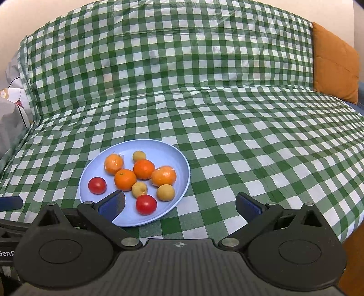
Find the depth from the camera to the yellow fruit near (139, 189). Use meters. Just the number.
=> 0.261
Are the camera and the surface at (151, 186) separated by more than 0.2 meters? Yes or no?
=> yes
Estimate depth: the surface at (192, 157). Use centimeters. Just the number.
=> 35.1
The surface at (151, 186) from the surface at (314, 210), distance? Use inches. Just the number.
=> 10.0
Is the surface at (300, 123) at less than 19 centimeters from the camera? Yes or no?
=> no
